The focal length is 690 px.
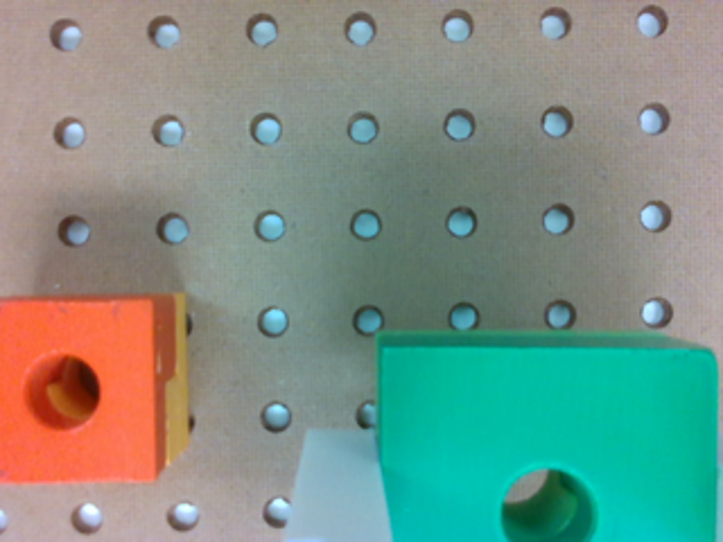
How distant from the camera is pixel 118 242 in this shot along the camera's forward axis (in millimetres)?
182

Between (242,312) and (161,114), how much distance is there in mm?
56

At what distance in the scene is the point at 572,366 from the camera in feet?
0.414

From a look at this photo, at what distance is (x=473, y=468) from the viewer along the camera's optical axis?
127 mm

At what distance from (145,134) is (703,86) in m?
0.146

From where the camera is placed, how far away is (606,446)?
4.99 inches

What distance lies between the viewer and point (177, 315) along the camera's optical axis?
17.3 centimetres

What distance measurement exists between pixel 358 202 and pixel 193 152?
0.147 ft

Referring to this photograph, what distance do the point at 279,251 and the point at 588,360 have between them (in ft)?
0.285

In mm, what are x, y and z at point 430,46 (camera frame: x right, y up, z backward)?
(17, 58, -181)

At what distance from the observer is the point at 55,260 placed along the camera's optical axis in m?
0.182

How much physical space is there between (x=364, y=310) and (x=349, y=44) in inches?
2.74

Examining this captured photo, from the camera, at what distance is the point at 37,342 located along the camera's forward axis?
152mm

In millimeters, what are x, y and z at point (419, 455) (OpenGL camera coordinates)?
(10, -34, -127)

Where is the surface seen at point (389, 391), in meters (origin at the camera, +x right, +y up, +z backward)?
(0.005, -0.022, -0.127)

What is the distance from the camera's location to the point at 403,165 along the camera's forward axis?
18.2 centimetres

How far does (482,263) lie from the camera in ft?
0.599

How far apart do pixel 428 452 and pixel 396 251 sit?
0.222 feet
